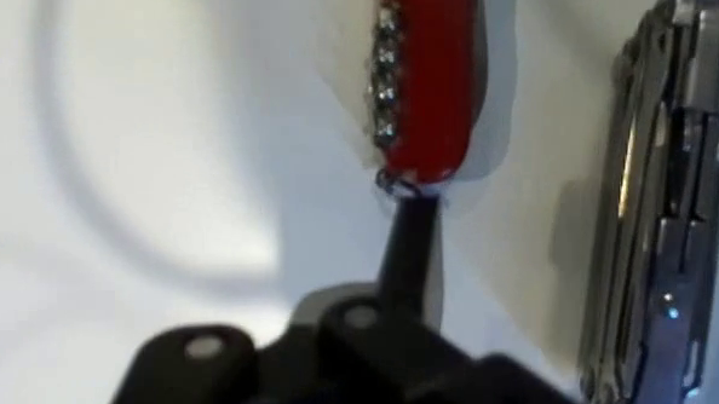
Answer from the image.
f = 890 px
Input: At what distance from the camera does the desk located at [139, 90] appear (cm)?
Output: About 20.8 centimeters.
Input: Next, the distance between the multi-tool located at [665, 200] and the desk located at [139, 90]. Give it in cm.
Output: approx 11.9 centimeters
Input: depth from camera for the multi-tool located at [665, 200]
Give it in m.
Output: The depth is 0.186 meters.
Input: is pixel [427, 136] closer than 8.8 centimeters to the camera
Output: no
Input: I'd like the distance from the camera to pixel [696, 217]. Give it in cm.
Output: 18.6 centimeters or so.
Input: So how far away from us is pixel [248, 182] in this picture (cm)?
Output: Its depth is about 21.0 centimeters.
